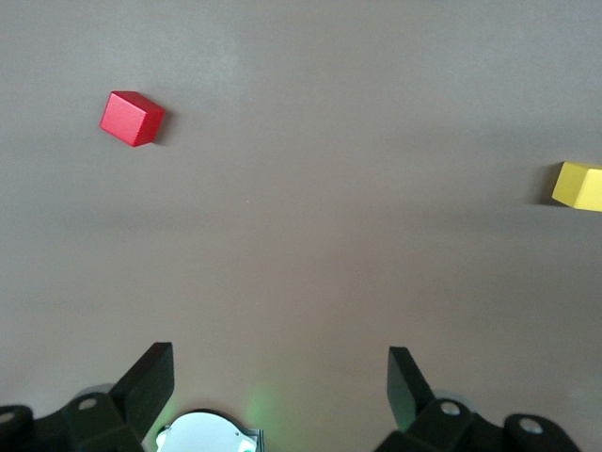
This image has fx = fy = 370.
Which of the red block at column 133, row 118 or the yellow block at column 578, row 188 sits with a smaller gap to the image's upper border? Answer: the red block
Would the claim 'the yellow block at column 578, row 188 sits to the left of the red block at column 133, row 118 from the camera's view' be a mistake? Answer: yes
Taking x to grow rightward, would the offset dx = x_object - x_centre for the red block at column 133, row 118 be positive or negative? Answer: negative
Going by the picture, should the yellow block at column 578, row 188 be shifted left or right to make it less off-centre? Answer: left
